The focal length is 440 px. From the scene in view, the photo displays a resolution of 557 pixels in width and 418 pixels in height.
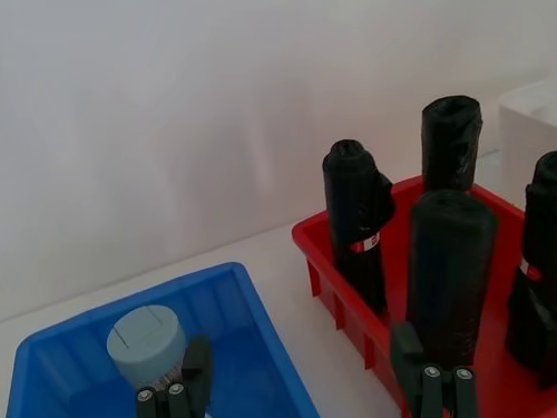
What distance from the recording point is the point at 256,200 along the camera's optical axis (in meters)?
0.49

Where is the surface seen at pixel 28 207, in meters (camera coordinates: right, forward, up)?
(-0.232, 0.407, 0.001)

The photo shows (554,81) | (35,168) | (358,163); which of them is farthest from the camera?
(554,81)

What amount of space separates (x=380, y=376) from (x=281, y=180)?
0.24 meters

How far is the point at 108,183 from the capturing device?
0.42 meters

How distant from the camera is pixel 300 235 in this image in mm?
385

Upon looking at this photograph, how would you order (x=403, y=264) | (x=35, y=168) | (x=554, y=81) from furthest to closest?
1. (x=554, y=81)
2. (x=403, y=264)
3. (x=35, y=168)

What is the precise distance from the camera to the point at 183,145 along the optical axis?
1.416ft

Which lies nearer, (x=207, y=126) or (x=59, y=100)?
(x=59, y=100)

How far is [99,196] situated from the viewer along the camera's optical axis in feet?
1.40

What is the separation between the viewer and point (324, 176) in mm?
308

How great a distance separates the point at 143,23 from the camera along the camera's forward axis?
36.6cm

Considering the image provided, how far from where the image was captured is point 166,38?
1.240 ft

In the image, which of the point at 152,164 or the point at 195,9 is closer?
the point at 195,9

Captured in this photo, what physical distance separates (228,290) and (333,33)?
266mm

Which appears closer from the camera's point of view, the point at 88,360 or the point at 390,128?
the point at 88,360

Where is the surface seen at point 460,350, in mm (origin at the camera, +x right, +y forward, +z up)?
(109, 263, -85)

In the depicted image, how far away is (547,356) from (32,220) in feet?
1.43

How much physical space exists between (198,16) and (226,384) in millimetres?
309

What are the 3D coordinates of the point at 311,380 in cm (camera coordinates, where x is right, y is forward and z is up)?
(2.6, 34.9, -13.5)

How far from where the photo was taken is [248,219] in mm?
501

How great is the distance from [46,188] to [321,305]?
0.28 metres

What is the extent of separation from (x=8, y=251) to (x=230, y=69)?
0.896 ft
